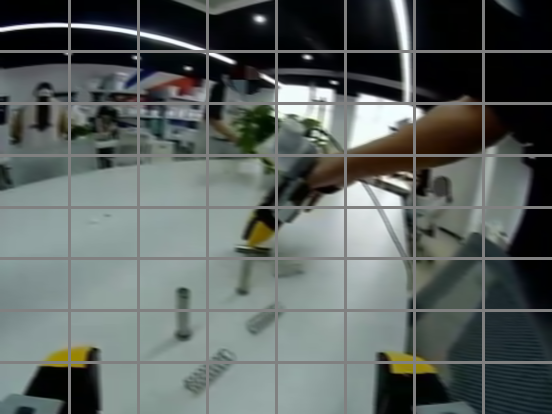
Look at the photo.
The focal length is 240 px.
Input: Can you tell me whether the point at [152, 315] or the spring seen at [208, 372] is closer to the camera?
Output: the spring seen at [208, 372]
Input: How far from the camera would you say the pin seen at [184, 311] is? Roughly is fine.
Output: about 7 inches
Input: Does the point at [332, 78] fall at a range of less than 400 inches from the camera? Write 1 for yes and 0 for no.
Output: 1
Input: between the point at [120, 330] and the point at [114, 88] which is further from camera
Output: the point at [114, 88]
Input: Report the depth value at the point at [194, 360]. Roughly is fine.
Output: about 7 inches
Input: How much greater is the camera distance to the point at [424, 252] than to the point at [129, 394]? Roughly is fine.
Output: about 116 inches
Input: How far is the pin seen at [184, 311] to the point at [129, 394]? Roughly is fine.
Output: about 4 inches
